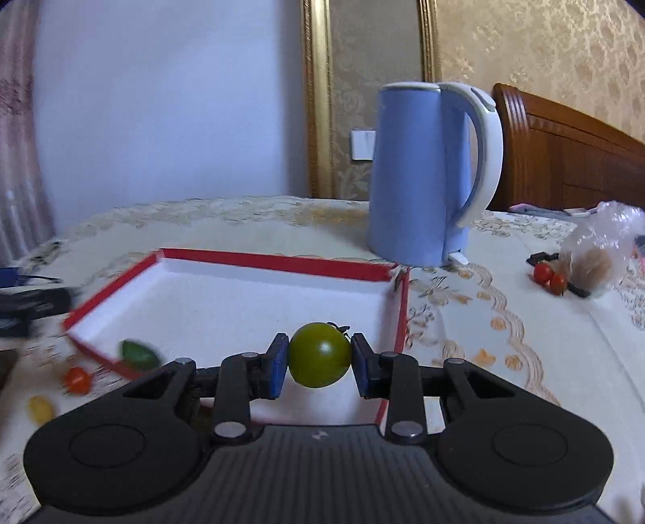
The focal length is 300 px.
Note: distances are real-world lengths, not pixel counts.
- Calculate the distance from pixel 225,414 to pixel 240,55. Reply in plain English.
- Around 105.0 centimetres.
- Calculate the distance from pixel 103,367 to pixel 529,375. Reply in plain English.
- Around 38.3 centimetres.
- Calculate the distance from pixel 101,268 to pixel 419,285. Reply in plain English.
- Around 48.8 centimetres.
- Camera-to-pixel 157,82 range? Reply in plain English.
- Around 79.8 centimetres.
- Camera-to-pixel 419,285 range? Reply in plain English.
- It's 33.5 centimetres away.
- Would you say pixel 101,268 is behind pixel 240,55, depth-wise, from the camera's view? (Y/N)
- N.
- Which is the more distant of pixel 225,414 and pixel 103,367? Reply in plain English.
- Pixel 103,367, I'd say.
